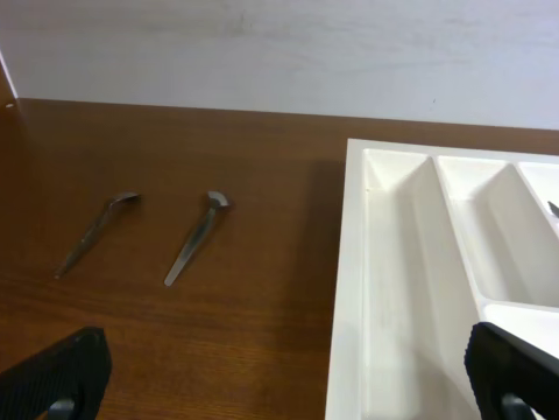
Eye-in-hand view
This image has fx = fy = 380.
**Question:** What is the distance between the camera and the surface at 380,316? Round it. Spell it out.
**Answer:** thirty centimetres

**Question:** Judging from the image, how far is the surface at 101,71 from the surface at 271,397? Round it. Spell it out.
**Answer:** fifty-eight centimetres

**Question:** Estimate the camera's range to the surface at 271,397. Round it. Spell it out.
**Answer:** twenty-four centimetres

**Question:** How far is the surface at 64,324 from where the picture was taken? Round it. Spell it out.
**Answer:** twenty-nine centimetres

**Question:** What's the range from the camera to the surface at 101,71? Round it. Spell it out.
**Answer:** sixty-two centimetres

**Question:** please estimate depth for the surface at 183,352
Round it. Spell it out.
**Answer:** twenty-seven centimetres

**Question:** Relative to the camera, is the surface at 391,270 farther off than the surface at 9,123? Yes or no?
**Answer:** no

